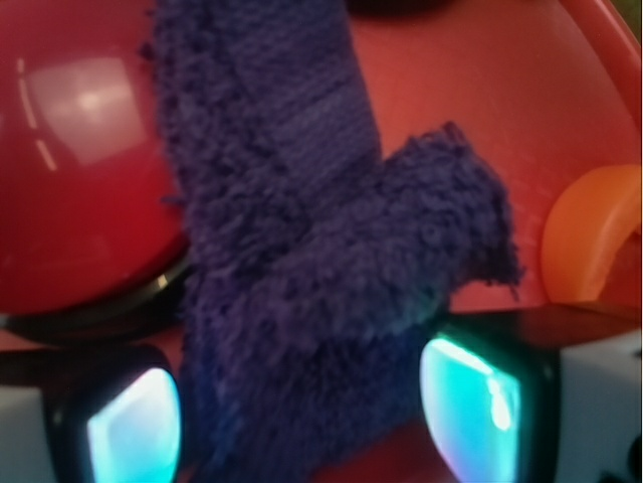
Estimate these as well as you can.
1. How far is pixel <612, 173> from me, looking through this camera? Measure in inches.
3 in
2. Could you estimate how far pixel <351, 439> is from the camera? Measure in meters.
0.07 m
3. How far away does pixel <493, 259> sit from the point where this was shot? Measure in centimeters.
6 cm
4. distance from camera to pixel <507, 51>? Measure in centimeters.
10 cm
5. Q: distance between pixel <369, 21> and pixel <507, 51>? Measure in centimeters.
5 cm
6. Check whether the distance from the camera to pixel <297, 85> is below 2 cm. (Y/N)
N
